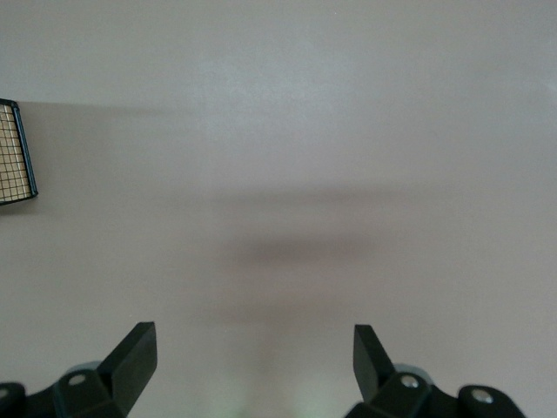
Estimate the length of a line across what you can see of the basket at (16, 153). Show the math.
Physical size ~ 15.2 cm
Edges: (19, 108), (19, 201)
Size in pixels = 201 - 108 = 93 px
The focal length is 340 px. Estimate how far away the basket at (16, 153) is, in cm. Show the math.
Distance from the camera = focal length * physical size / size in pixels = 340 * 15.2 / 93 = 55.6 cm
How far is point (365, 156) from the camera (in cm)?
56.0
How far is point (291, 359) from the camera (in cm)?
63.5
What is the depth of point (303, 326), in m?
0.621
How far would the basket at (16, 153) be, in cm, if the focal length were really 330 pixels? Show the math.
Distance from the camera = focal length * physical size / size in pixels = 330 * 15.2 / 93 = 53.9 cm
